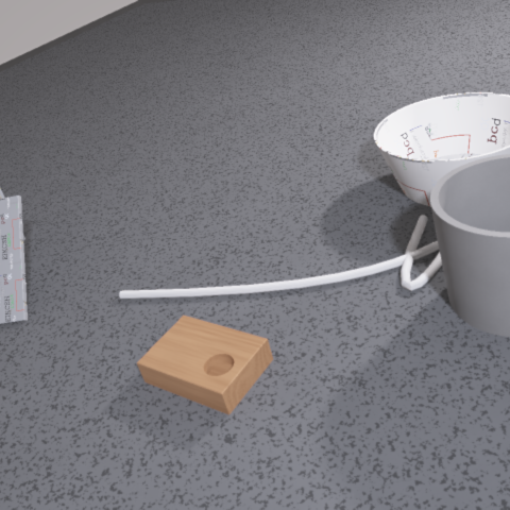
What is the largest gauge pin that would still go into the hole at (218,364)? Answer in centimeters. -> 1.9
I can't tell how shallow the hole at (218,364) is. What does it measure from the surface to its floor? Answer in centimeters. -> 0.8
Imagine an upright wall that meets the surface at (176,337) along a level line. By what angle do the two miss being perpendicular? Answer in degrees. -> 0
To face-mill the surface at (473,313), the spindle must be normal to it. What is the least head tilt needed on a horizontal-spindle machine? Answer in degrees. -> 6
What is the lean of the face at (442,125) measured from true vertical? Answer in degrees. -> 19
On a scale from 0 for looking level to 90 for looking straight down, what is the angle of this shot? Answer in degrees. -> 33
